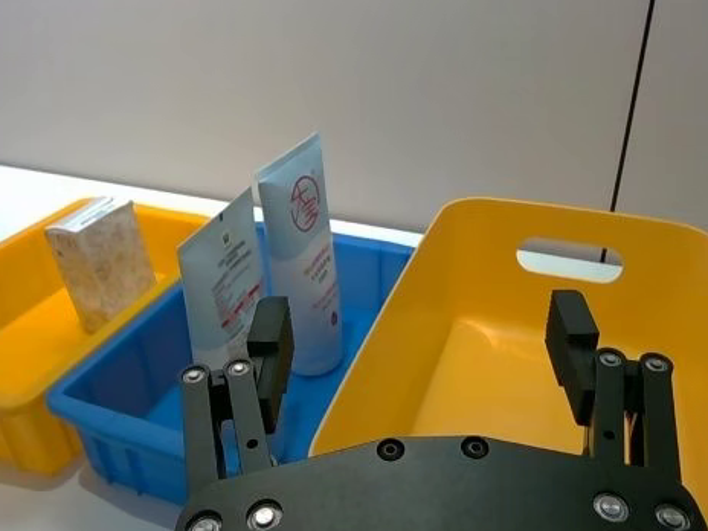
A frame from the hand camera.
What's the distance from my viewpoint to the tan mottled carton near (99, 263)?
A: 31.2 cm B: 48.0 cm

B

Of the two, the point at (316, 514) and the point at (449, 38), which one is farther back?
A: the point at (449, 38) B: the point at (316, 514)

A

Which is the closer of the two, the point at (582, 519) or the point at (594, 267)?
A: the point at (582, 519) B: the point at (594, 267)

A

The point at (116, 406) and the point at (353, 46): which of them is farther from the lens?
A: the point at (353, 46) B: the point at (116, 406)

A

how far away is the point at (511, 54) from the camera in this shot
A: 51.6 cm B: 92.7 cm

A

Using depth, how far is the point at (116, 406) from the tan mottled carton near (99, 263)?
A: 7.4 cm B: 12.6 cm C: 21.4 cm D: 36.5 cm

B

